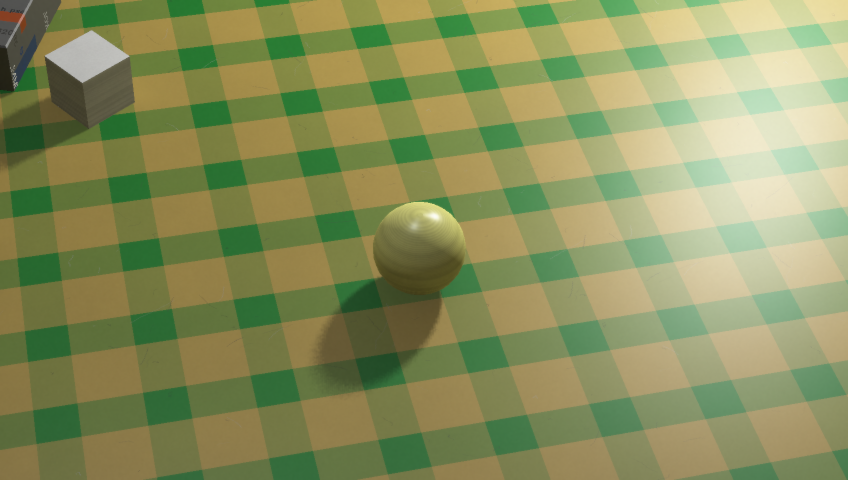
(1) In this image, which is closer: pixel (274,104) or the ball located at (419,248)?
Solution: The ball located at (419,248)
(2) What is the distance between the camera and the block located at (90,79)?
Solution: 31.4 inches
(3) distance from camera to pixel (478,367)?
Solution: 28.2 inches
(4) Pixel (14,45) vs pixel (78,408), which is nearer the lens?
Solution: Pixel (78,408)
